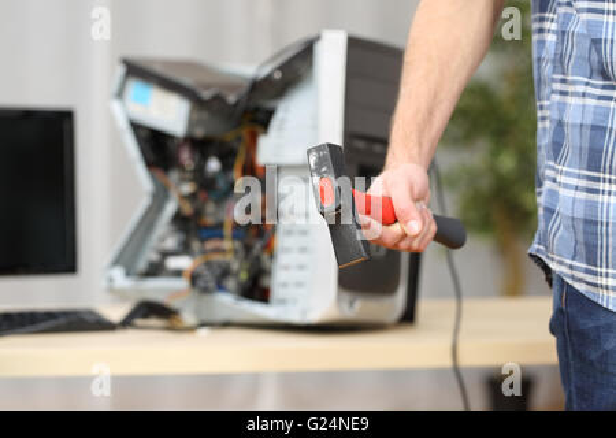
Please compare the red hammer handle at pixel (388, 216) and the open computer tower at pixel (245, 140) and say which is nearer to the camera.
The red hammer handle.
